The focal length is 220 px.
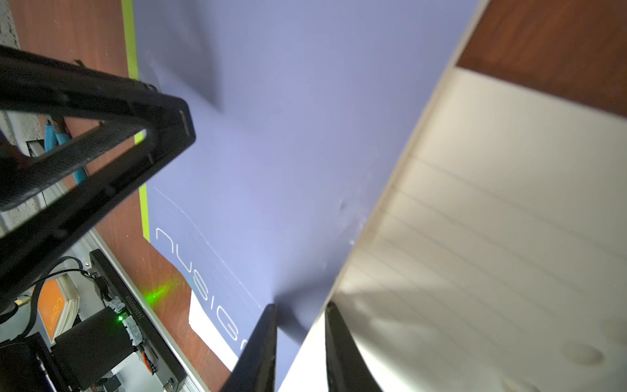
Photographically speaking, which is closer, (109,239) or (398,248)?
(398,248)

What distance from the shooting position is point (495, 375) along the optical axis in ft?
0.22

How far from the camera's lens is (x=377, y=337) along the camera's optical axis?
8.7cm

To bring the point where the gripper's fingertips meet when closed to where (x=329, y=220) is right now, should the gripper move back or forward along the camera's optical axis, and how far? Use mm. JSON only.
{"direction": "back", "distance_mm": 19}

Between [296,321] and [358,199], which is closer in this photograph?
[358,199]

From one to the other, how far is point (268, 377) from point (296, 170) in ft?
0.21

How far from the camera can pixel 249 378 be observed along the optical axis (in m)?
0.06

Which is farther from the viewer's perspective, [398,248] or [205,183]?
[205,183]

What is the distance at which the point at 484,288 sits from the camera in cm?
6.2

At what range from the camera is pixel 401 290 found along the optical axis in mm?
75

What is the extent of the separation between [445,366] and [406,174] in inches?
2.54

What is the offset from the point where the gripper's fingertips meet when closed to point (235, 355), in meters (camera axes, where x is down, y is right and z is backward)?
(0.058, -0.052, -0.064)

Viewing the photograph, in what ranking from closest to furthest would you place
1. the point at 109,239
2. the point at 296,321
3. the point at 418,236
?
the point at 418,236 → the point at 296,321 → the point at 109,239

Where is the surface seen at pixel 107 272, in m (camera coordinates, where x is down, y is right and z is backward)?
(0.089, -0.242, -0.266)

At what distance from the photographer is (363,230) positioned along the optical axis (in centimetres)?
7.1

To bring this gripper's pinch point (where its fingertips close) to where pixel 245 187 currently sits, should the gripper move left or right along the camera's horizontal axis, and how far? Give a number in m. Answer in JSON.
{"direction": "left", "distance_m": 0.026}

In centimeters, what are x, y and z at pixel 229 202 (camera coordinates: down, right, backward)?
(0.4, -3.5, -9.9)

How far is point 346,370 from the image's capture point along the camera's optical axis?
6.2cm

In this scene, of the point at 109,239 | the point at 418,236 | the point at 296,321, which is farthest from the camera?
the point at 109,239

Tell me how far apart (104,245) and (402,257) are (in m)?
0.34

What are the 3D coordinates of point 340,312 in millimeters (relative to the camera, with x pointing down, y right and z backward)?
(46, 14, -91)

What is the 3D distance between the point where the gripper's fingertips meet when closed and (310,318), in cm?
0.1

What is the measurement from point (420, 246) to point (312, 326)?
6.0 centimetres

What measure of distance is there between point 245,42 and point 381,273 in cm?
8.5

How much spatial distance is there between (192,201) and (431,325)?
0.384 ft

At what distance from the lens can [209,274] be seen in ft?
0.44

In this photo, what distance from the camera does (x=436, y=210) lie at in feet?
0.20
